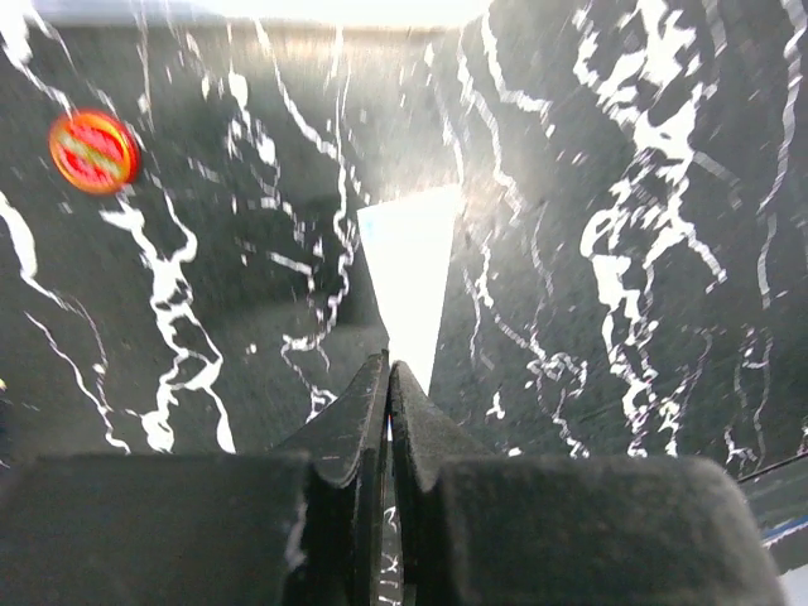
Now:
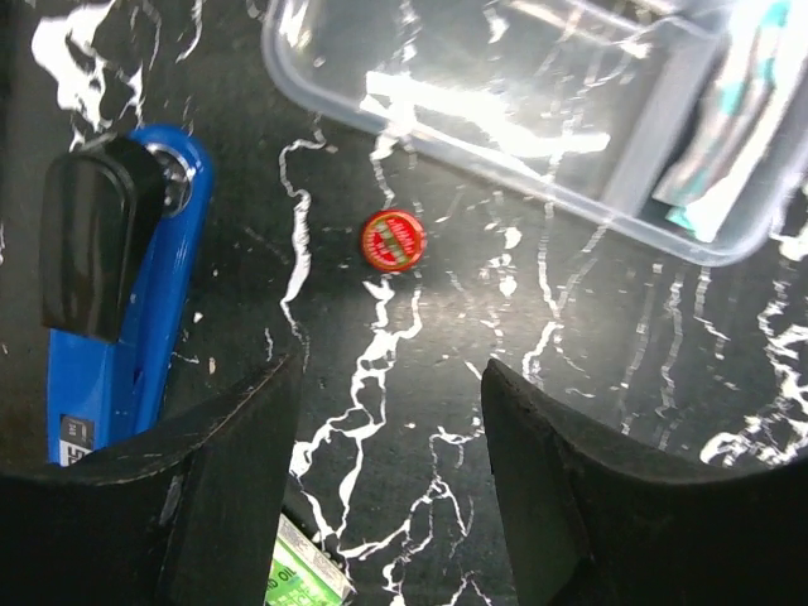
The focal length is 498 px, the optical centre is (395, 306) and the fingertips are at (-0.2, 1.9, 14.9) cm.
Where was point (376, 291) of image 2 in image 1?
[121, 218]
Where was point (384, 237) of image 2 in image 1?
[80, 151]
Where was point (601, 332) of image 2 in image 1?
[403, 157]
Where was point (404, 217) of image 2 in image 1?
[89, 117]
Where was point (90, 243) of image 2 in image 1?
out of view
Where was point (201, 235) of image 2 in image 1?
out of view
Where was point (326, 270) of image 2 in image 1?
[48, 220]
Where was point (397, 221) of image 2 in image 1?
[79, 126]
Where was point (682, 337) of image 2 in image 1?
[497, 125]
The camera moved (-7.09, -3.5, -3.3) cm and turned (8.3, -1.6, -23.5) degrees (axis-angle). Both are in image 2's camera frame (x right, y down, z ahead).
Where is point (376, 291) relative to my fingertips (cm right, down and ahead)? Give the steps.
Same point in image 1: (121, 218)
Lens distortion: small
Without the rotation = (121, 218) rotated by (-8.3, 1.6, 23.5) degrees = (187, 195)
Shift in x = 187 − 376 = -189 px
Pixels from centre = 187 − 395 = -208 px
Depth = (focal length × move right − pixels from centre × move ahead) ÷ shift = (498 × (-7.09) − (-208) × (-3.3)) ÷ (-189) = (-3530.82 − 686.4) ÷ (-189) = -4217.22 ÷ (-189) = 22.3 cm
Right of the camera = (x − centre x) × depth ÷ focal length = (376 − 395) × 22.3 ÷ 498 = -0.9 cm
Down from the camera = (y − centre y) × depth ÷ focal length = (291 − 306) × 22.3 ÷ 498 = -0.7 cm
From the fingertips = (right, down, depth) − fingertips = (-0.9, -0.7, 22.3) − (-0.2, 1.9, 14.9) = (-0.7, -2.6, 7.4) cm
Between the fingers? no
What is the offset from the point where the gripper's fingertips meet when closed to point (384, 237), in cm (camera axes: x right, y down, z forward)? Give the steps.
Same point in image 1: (80, 151)
Lens distortion: small
Without the rotation = (80, 151) rotated by (-8.3, 1.6, 23.5) degrees = (181, 126)
Shift in x = 181 − 384 = -203 px
Pixels from centre = 181 − 395 = -214 px
Depth = (focal length × move right − pixels from centre × move ahead) ÷ shift = (498 × (-7.09) − (-214) × (-3.3)) ÷ (-203) = (-3530.82 − 706.2) ÷ (-203) = -4237.02 ÷ (-203) = 20.9 cm
Right of the camera = (x − centre x) × depth ÷ focal length = (384 − 395) × 20.9 ÷ 498 = -0.5 cm
Down from the camera = (y − centre y) × depth ÷ focal length = (237 − 306) × 20.9 ÷ 498 = -2.9 cm
From the fingertips = (right, down, depth) − fingertips = (-0.5, -2.9, 20.9) − (-0.2, 1.9, 14.9) = (-0.3, -4.8, 6.0) cm
Between the fingers? no
